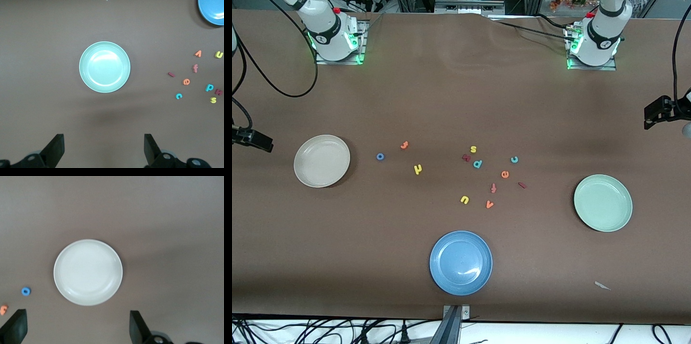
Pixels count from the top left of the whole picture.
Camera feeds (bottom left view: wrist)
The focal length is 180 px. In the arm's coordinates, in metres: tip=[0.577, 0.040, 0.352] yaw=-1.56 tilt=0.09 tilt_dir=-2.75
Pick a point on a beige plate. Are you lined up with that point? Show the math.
Beige plate: pixel (88, 271)
Going straight down, the gripper lands at: (82, 248)
Offset right in the image ≈ 0.015 m
Offset up in the image ≈ -0.074 m
Image right, in the arm's axes = (cos(yaw), sin(yaw)) = (cos(-1.56), sin(-1.56)) = (0.011, -1.000)
Image up, in the arm's axes = (-sin(yaw), cos(yaw)) = (1.000, 0.011)
Move = offset right · image right + offset up · image up = 0.015 · (0.011, -1.000) + (-0.074) · (1.000, 0.011) = (-0.074, -0.016) m
New position = tip + move = (0.577, 0.040) + (-0.074, -0.016) = (0.503, 0.024) m
Distance to move = √((-0.074)² + (-0.016)²) = 0.076 m
Lined up (within 0.02 m)? 0.076 ≥ 0.02, so no
